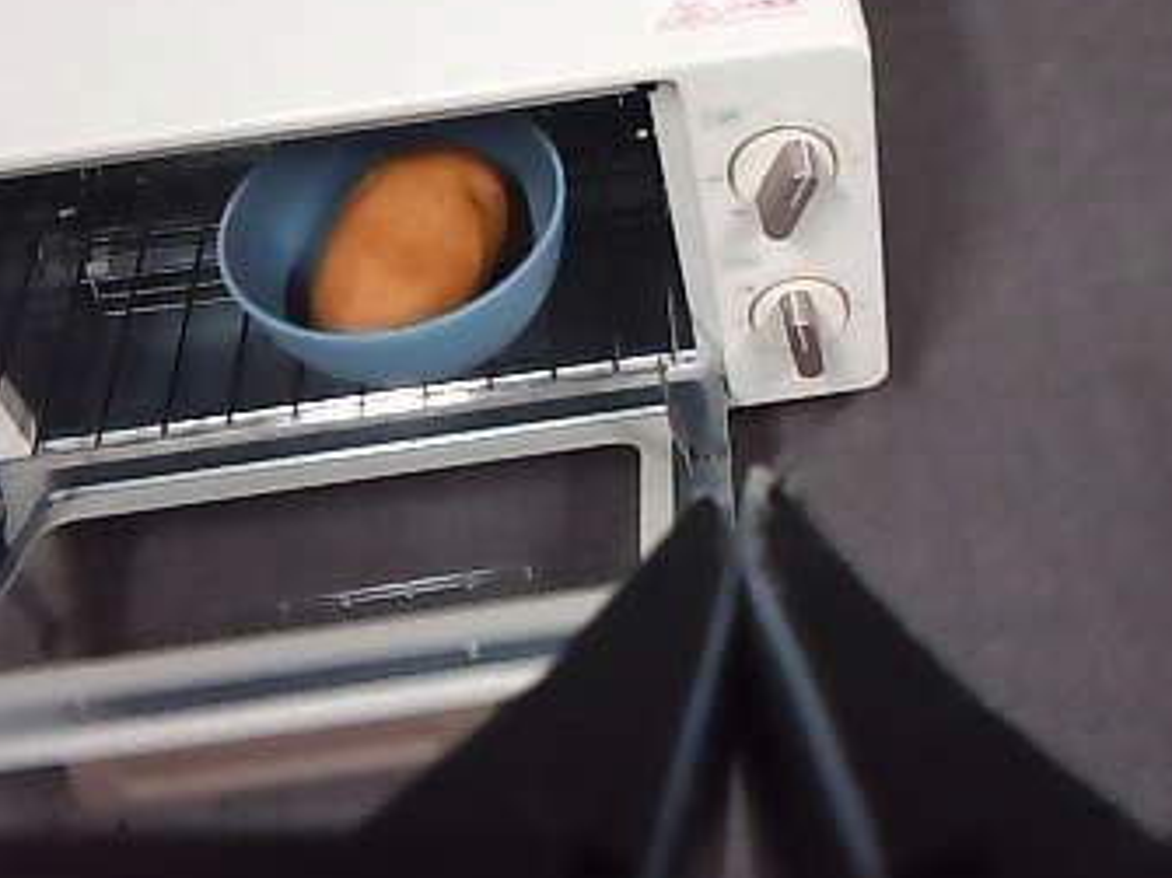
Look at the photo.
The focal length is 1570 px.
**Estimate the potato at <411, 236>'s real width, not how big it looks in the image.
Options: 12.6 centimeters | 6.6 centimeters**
6.6 centimeters

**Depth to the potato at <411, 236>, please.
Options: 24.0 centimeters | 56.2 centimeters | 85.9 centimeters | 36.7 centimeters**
56.2 centimeters

